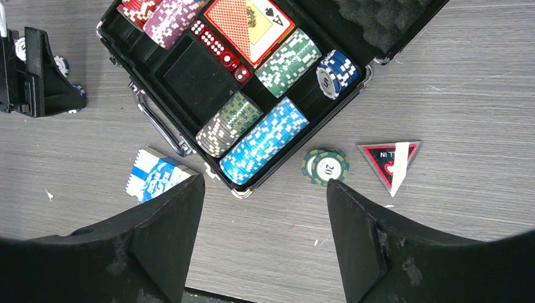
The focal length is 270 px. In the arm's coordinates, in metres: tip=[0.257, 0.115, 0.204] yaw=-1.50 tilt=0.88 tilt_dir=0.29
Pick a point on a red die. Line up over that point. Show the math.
Red die: pixel (242, 74)
Where the gripper would land: (304, 162)
Offset right in the picture ≈ -0.071 m
Offset up in the picture ≈ 0.103 m
Picture right, in the arm's axes = (cos(yaw), sin(yaw)) = (cos(-1.50), sin(-1.50)) = (0.071, -0.997)
Picture up, in the arm's axes = (-sin(yaw), cos(yaw)) = (0.997, 0.071)
Move = offset right × picture right + offset up × picture up = -0.071 × (0.071, -0.997) + 0.103 × (0.997, 0.071) = (0.098, 0.078) m
Target = tip + move = (0.257, 0.115) + (0.098, 0.078) = (0.355, 0.193) m
Length of the move = √(0.098² + 0.078²) = 0.125 m
Lined up before the move (within 0.02 m)? 0.125 ≥ 0.02, so no
